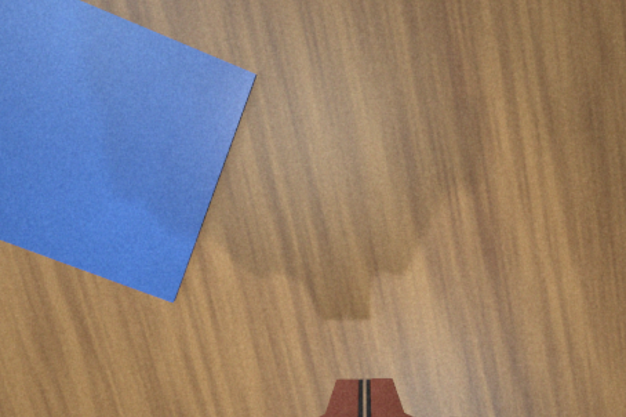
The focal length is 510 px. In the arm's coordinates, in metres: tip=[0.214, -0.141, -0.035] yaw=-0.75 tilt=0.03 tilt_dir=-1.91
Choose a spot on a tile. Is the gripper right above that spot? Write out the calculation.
Tile: pixel (90, 137)
Going straight down, the gripper lands at: (363, 354)
Gap right in the image ≈ -0.087 m
Gap up in the image ≈ 0.076 m
Image right, in the arm's axes = (cos(yaw), sin(yaw)) = (cos(-0.75), sin(-0.75)) = (0.732, -0.682)
Image up, in the arm's axes = (-sin(yaw), cos(yaw)) = (0.682, 0.732)
Move = gap right × image right + gap up × image up = -0.087 × (0.732, -0.682) + 0.076 × (0.682, 0.732) = (-0.012, 0.115) m
Target = tip + move = (0.214, -0.141) + (-0.012, 0.115) = (0.202, -0.026) m
Distance to move = √((-0.012)² + 0.115²) = 0.116 m
Lined up (within 0.02 m)? 0.116 ≥ 0.02, so no
